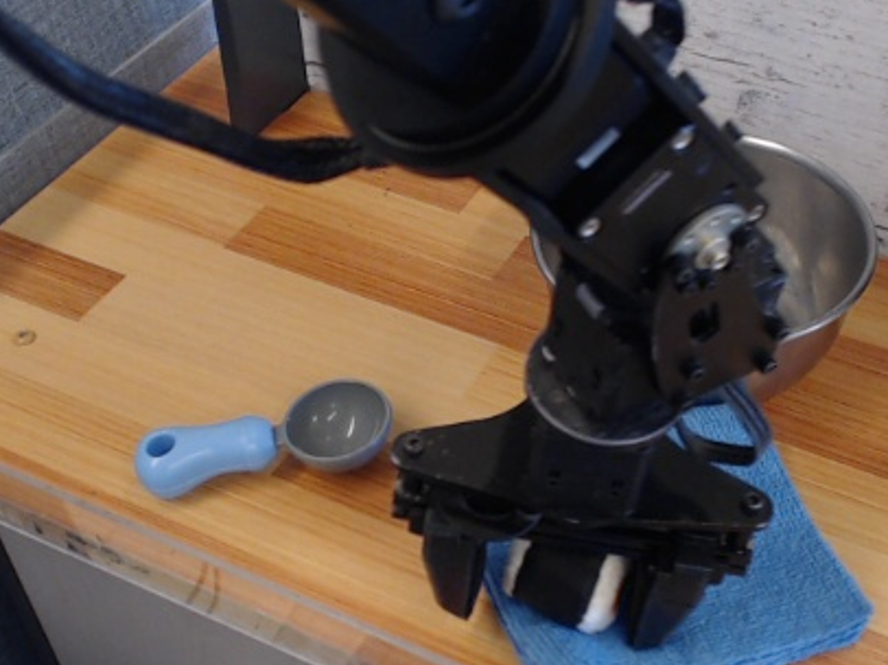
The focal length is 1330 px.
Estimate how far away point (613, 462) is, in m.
0.329
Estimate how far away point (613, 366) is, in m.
0.292
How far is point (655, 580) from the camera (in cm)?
37.5
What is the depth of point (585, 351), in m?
0.301
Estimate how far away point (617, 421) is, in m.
0.308
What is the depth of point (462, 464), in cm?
35.3
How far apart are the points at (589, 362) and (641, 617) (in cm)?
12.1
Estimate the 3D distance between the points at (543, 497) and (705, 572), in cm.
5.1
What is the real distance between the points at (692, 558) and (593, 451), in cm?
5.3
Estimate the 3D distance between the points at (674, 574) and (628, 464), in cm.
4.7
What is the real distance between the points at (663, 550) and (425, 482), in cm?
6.8
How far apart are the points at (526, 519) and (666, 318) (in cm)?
11.4
